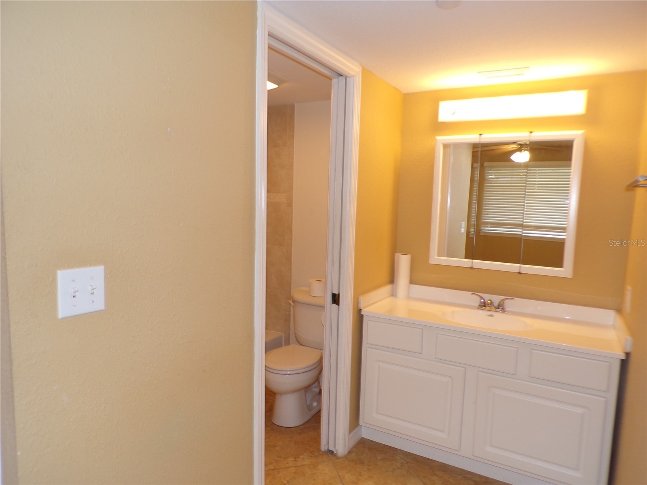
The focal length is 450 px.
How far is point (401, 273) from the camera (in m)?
2.836
